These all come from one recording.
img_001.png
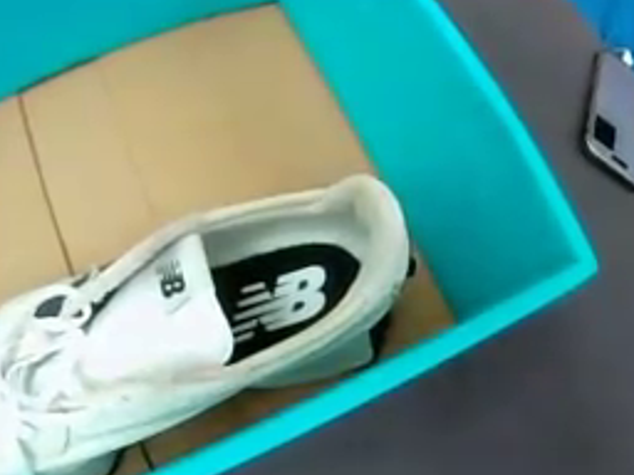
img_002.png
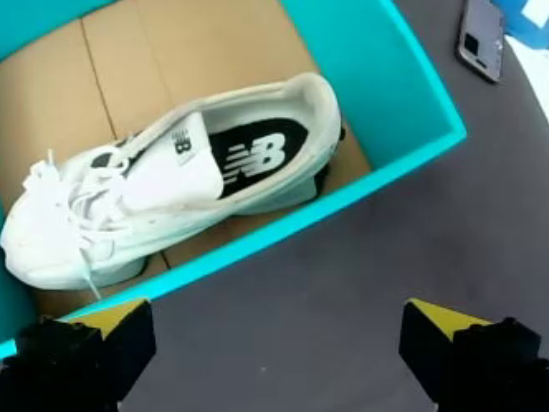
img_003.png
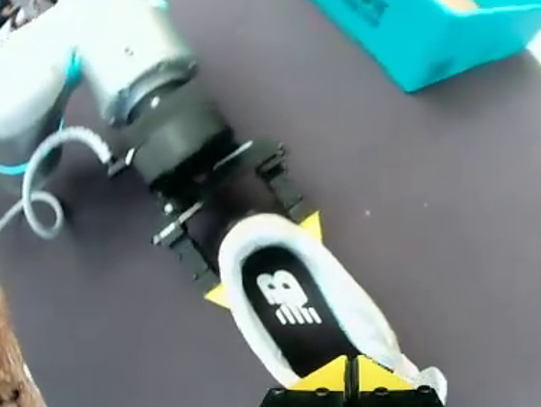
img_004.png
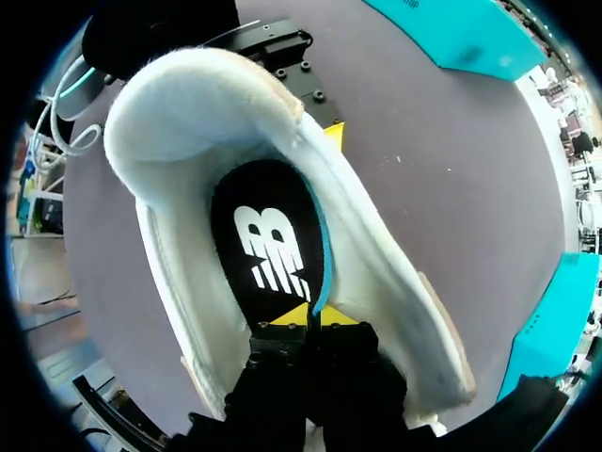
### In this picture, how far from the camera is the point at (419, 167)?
14.3 centimeters

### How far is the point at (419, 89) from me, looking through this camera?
14.3 centimeters

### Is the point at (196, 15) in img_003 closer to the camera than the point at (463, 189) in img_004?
no

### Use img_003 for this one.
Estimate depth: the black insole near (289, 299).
24.7 centimeters

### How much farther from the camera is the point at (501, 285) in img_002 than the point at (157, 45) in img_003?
13.2 centimeters

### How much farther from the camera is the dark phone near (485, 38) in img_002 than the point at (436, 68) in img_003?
7.0 centimeters

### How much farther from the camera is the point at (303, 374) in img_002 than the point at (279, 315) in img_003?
5.5 centimeters

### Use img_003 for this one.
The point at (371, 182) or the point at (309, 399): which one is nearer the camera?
the point at (309, 399)

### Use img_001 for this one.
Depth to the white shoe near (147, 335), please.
19.7 centimeters

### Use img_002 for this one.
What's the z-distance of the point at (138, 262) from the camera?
25.7 centimeters

